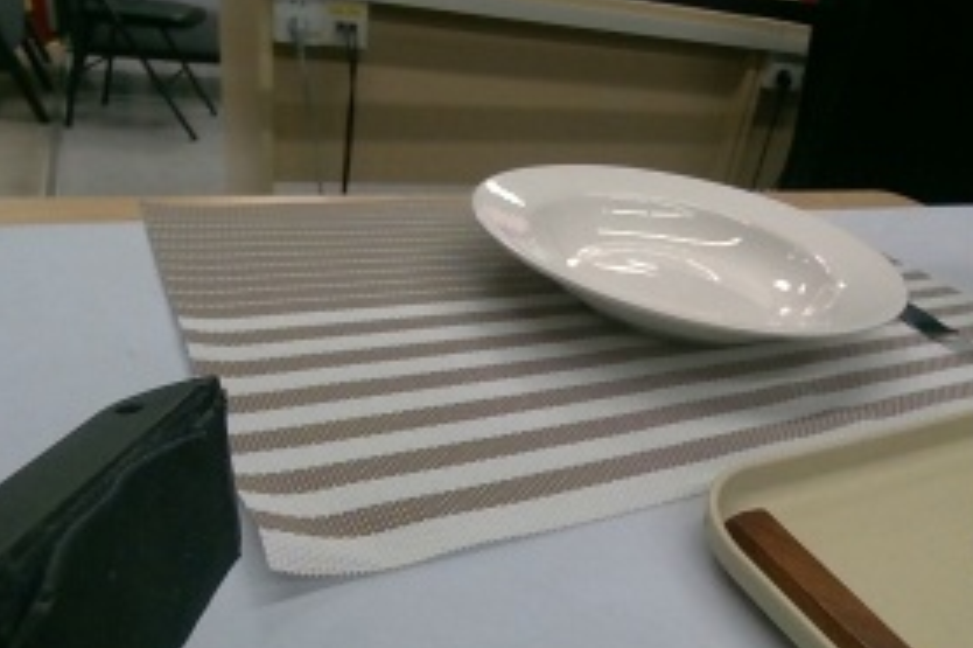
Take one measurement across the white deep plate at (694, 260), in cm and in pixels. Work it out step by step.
Actual span: about 19.7 cm
Edge pixels: (475, 205), (899, 311)
Apparent span = sqrt((899 - 475)^2 + (311 - 205)^2) = 437 px
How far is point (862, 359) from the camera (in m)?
0.364
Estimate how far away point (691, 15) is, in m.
1.711
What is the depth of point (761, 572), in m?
0.201
